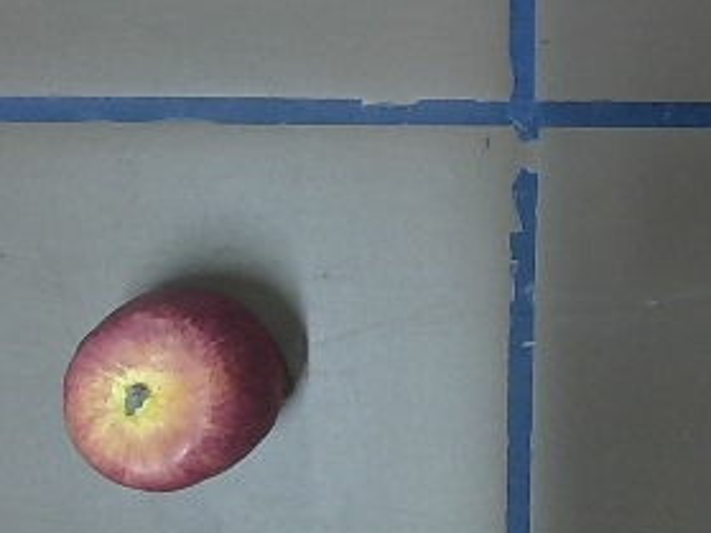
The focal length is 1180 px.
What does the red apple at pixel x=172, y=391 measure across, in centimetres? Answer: 8.1 centimetres.
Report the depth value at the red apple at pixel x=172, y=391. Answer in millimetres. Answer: 422 millimetres.
